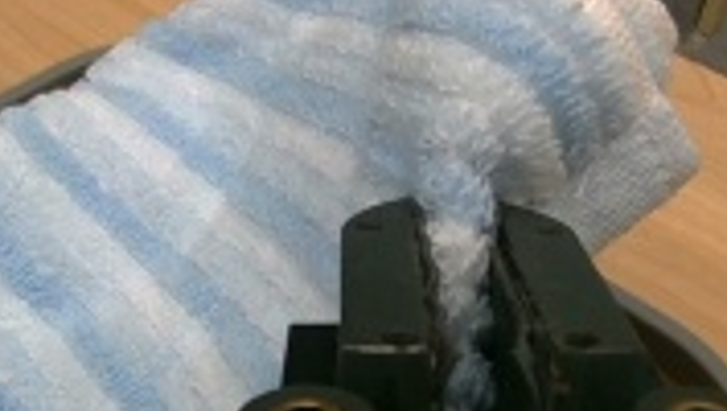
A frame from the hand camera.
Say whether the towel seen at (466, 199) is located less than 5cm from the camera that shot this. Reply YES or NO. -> NO.
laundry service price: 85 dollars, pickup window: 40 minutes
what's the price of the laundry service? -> the laundry service costs 85 dollars.
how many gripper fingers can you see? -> there are two gripper fingers in view.
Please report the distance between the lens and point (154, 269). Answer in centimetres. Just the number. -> 15.1
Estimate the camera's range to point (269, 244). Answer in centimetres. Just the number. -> 14.8
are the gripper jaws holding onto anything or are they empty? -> they're closed around a pinched bit of the striped cloth.
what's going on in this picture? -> a dark two-fingered gripper is pinching a fluffy blue and white striped towel, with a light wood surface behind it.
